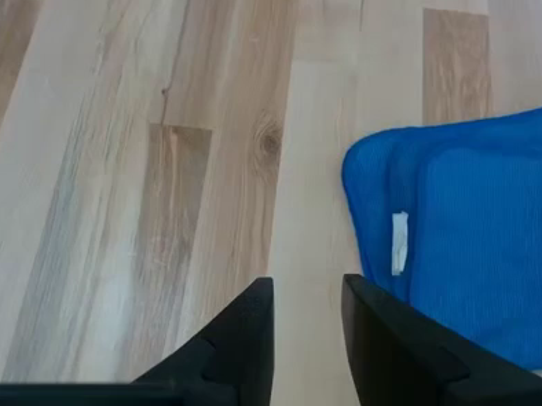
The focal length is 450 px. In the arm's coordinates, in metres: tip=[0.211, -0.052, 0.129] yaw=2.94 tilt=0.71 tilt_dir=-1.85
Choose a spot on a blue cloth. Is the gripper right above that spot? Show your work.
Blue cloth: at (530, 280)
Going straight down, the gripper lands at: (268, 344)
Offset right in the picture ≈ 0.144 m
Offset up in the picture ≈ 0.031 m
Picture right, in the arm's axes = (cos(yaw), sin(yaw)) = (cos(2.94), sin(2.94)) = (-0.980, 0.200)
Picture up, in the arm's axes = (-sin(yaw), cos(yaw)) = (-0.200, -0.980)
Move = offset right × picture right + offset up × picture up = 0.144 × (-0.980, 0.200) + 0.031 × (-0.200, -0.980) = (-0.147, -0.002) m
Goal = tip + move = (0.211, -0.052) + (-0.147, -0.002) = (0.064, -0.054) m
Length of the move = √((-0.147)² + (-0.002)²) = 0.147 m
Lined up (within 0.02 m)? 0.147 ≥ 0.02, so no
